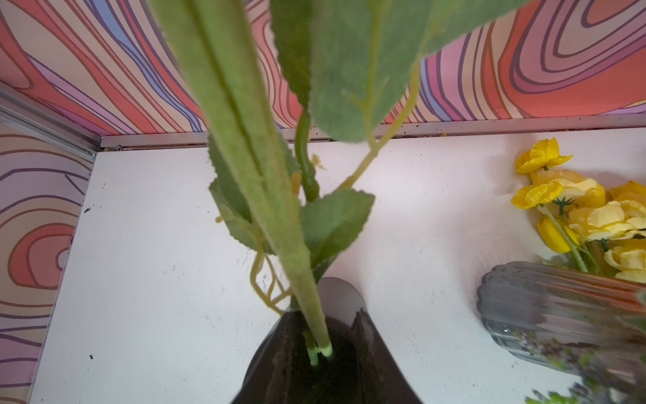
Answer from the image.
Pixel <510, 90> is at a depth of 33.0 centimeters.
Of pixel <71, 185> and pixel <384, 250>, the one with the larger depth is pixel <71, 185>.
Measured from the camera, pixel <406, 147> is 36.2 centimeters away.
